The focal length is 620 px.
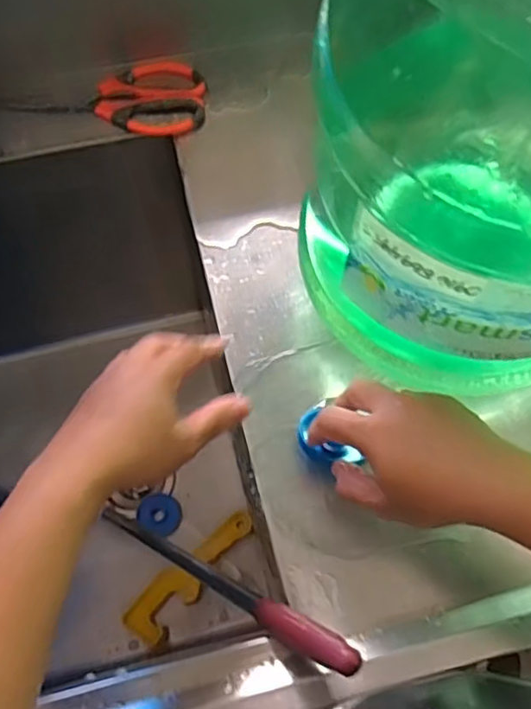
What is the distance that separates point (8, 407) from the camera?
1115 mm

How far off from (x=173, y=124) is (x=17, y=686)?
0.48 metres

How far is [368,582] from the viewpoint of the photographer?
1.766 ft

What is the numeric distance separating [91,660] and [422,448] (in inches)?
23.97

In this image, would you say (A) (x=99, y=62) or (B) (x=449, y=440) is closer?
(B) (x=449, y=440)

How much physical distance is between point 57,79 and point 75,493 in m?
0.47

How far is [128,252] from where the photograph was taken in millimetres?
1249

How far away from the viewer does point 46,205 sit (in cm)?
114.2

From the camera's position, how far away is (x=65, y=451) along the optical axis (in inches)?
14.07

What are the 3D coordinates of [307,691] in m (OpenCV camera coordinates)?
(0.030, 0.235, 0.424)

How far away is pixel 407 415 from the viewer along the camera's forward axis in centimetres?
38.4

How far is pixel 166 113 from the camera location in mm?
599

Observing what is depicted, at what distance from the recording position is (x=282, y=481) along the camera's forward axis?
1.551 ft

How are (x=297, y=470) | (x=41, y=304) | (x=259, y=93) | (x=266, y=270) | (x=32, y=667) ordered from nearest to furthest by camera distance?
(x=32, y=667)
(x=297, y=470)
(x=266, y=270)
(x=259, y=93)
(x=41, y=304)

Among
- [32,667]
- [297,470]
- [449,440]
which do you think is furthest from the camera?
[297,470]

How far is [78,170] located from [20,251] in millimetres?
182

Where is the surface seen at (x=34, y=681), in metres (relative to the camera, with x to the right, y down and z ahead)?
(-0.117, 0.166, 0.313)

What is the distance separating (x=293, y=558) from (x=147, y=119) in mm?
422

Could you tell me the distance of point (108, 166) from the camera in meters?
1.18

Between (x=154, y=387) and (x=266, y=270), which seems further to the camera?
(x=266, y=270)

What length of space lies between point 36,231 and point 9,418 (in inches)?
13.39

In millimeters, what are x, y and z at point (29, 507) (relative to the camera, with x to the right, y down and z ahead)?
(-128, 83, 336)

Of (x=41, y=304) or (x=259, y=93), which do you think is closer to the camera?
(x=259, y=93)
